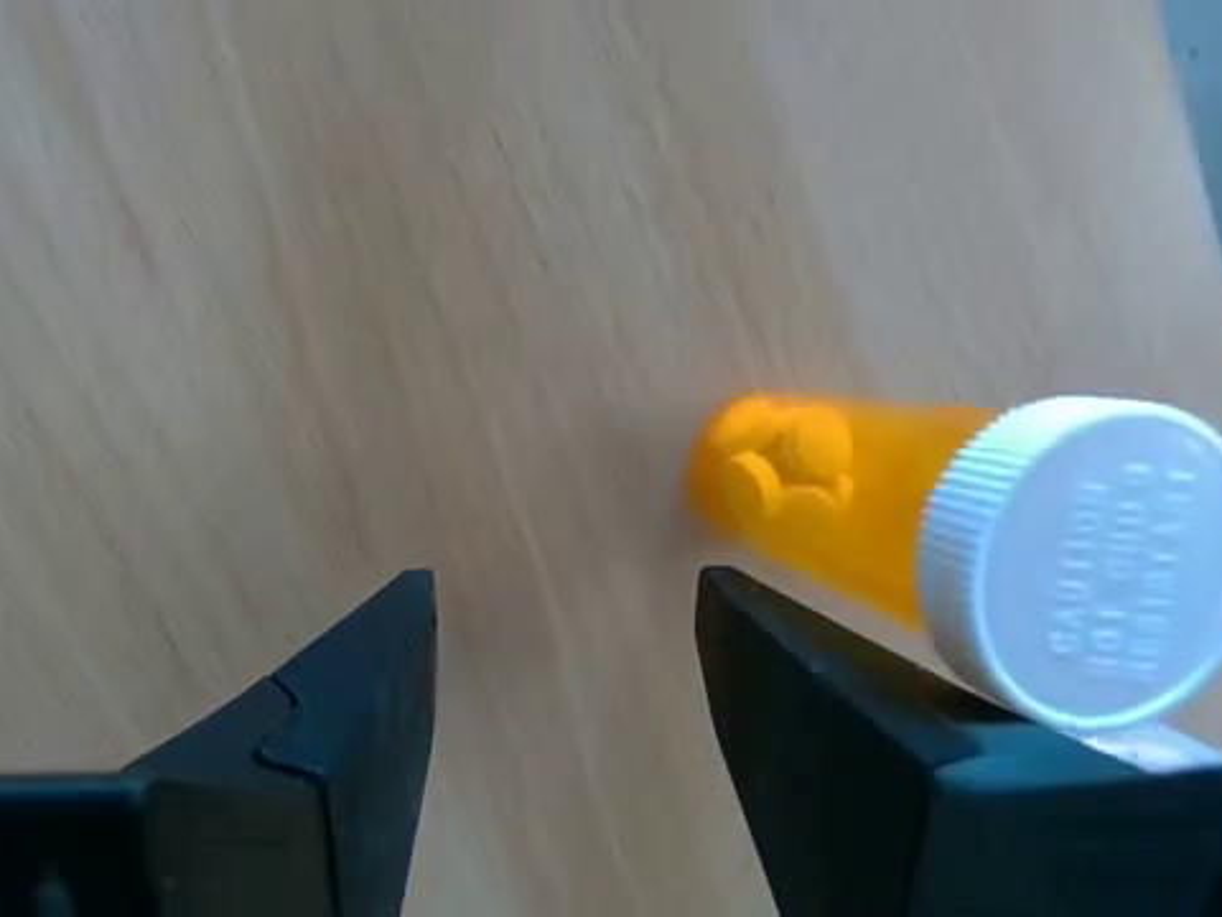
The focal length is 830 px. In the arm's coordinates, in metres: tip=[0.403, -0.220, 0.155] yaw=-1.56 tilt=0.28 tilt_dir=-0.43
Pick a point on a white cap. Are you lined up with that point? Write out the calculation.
White cap: pixel (1093, 538)
Going straight down, the gripper lands at: (563, 578)
Gap right in the image ≈ 0.027 m
Gap up in the image ≈ 0.019 m
Image right, in the arm's axes = (cos(yaw), sin(yaw)) = (cos(-1.56), sin(-1.56)) = (0.011, -1.000)
Image up, in the arm's axes = (-sin(yaw), cos(yaw)) = (1.000, 0.011)
Move = gap right * image right + gap up * image up = 0.027 * (0.011, -1.000) + 0.019 * (1.000, 0.011) = (0.019, -0.027) m
Goal = tip + move = (0.403, -0.220) + (0.019, -0.027) = (0.422, -0.247) m
Distance to move = sqrt(0.019^2 + (-0.027)^2) = 0.033 m
Lined up (within 0.02 m)? 0.033 >= 0.02, so no
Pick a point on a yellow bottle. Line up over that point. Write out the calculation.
Yellow bottle: pixel (1037, 526)
Going straight down, the gripper lands at: (563, 578)
Gap right in the image ≈ 0.022 m
Gap up in the image ≈ 0.020 m
Image right, in the arm's axes = (cos(yaw), sin(yaw)) = (cos(-1.56), sin(-1.56)) = (0.011, -1.000)
Image up, in the arm's axes = (-sin(yaw), cos(yaw)) = (1.000, 0.011)
Move = gap right * image right + gap up * image up = 0.022 * (0.011, -1.000) + 0.020 * (1.000, 0.011) = (0.020, -0.022) m
Goal = tip + move = (0.403, -0.220) + (0.020, -0.022) = (0.423, -0.242) m
Distance to move = sqrt(0.020^2 + (-0.022)^2) = 0.030 m
Lined up before moving (within 0.02 m)? 0.030 >= 0.02, so no
